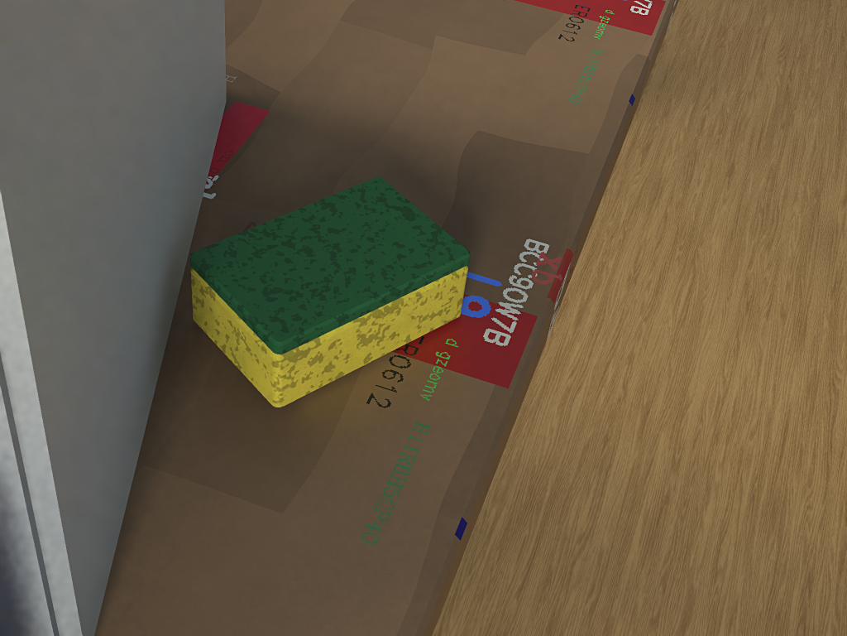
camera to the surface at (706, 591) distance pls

1493 millimetres

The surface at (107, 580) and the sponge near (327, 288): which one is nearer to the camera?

the surface at (107, 580)

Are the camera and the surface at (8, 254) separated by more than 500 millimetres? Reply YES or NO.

NO

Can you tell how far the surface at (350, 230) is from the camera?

440 millimetres

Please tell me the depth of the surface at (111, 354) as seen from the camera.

338 millimetres

